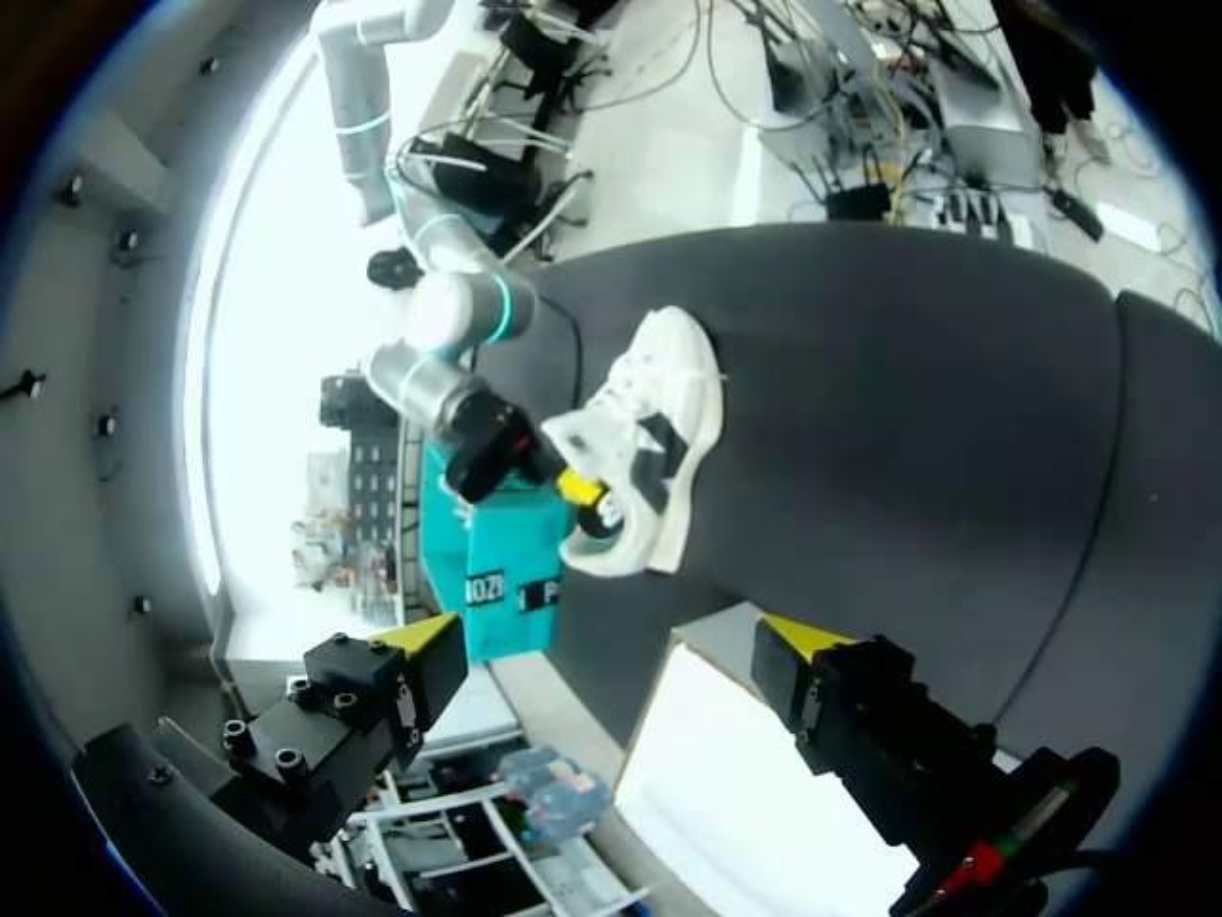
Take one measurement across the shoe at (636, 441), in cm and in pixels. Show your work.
Actual size ≈ 23.2 cm
Edges: (623, 354), (657, 569)
Apparent size = √((657 - 623)² + (569 - 354)²) = 218 px
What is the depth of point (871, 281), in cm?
25.6
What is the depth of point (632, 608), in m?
0.494
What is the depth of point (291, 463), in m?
2.496
